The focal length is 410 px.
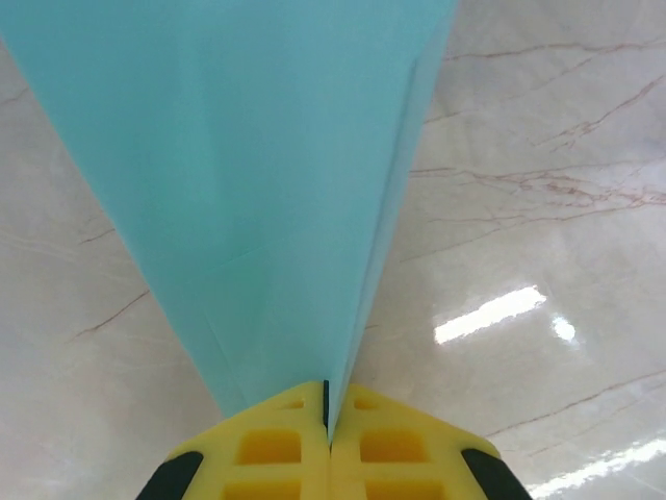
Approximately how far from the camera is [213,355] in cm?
9.5

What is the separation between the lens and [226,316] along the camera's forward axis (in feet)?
0.305

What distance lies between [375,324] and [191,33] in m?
0.073

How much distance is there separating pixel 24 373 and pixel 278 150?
0.259ft

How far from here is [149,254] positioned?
9.0cm

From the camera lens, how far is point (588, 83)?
0.086 meters

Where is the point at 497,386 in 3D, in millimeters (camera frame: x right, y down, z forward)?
(41, 32, 97)

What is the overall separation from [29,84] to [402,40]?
0.254 ft

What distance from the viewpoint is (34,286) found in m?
0.091

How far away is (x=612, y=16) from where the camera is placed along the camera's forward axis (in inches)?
3.30

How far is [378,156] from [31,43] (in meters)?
0.074

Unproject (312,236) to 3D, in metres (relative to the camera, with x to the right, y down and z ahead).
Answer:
(-0.003, -0.003, 0.090)

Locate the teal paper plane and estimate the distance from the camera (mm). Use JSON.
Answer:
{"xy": [271, 188], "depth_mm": 87}

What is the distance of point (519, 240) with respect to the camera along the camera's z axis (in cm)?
9.1

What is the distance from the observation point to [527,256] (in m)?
0.092
